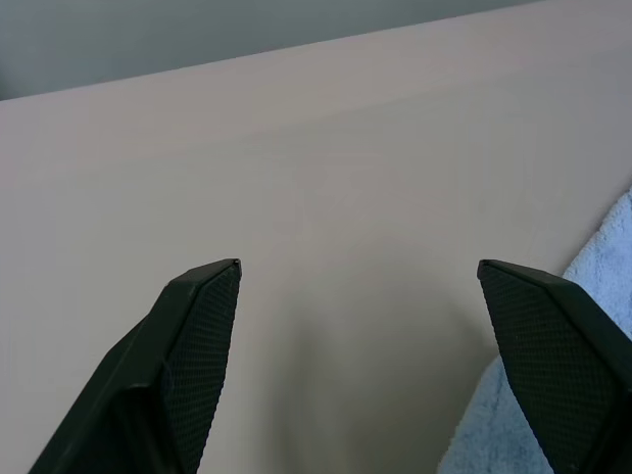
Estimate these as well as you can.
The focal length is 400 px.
Operator: Between the point at (318, 326) and the point at (179, 432), which is further from where the shot was taken?
[A] the point at (179, 432)
[B] the point at (318, 326)
Robot: [B]
Operator: Is the point at (346, 365) in front of the point at (592, 361), as seen from the camera?
[A] No
[B] Yes
Robot: [A]
Operator: distance from camera to the point at (571, 332)?
[A] 23 millimetres
[B] 39 millimetres
[C] 67 millimetres
[D] 115 millimetres
Robot: [C]
